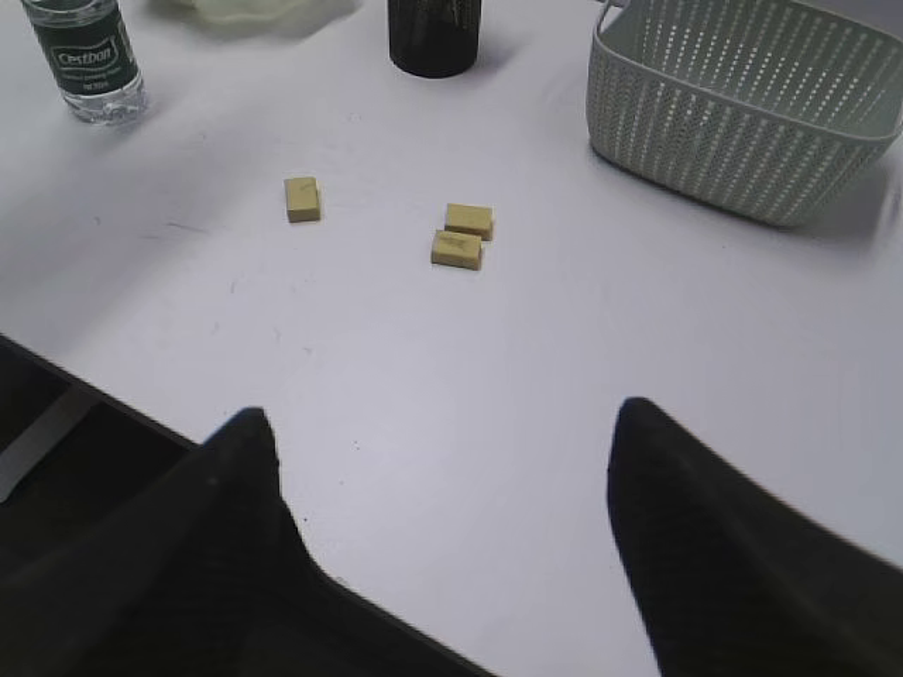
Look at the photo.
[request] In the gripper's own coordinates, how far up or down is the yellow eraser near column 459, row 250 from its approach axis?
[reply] 0.074 m down.
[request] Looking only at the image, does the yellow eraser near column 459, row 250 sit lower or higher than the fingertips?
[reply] Higher.
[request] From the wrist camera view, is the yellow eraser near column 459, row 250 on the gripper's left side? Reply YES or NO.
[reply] NO.
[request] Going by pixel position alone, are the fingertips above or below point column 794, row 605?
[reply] Above.
